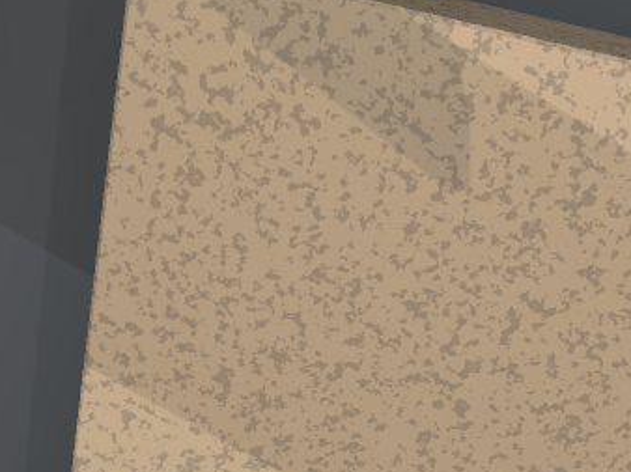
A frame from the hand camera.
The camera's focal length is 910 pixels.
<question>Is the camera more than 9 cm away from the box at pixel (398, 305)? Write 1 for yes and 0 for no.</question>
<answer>1</answer>
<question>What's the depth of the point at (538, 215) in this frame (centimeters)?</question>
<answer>17.1 cm or so.</answer>
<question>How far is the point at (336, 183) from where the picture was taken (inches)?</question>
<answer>Looks like 6.8 in.</answer>
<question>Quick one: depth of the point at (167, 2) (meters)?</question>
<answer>0.163 m from the camera.</answer>
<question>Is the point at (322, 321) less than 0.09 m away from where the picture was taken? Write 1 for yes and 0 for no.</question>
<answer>0</answer>
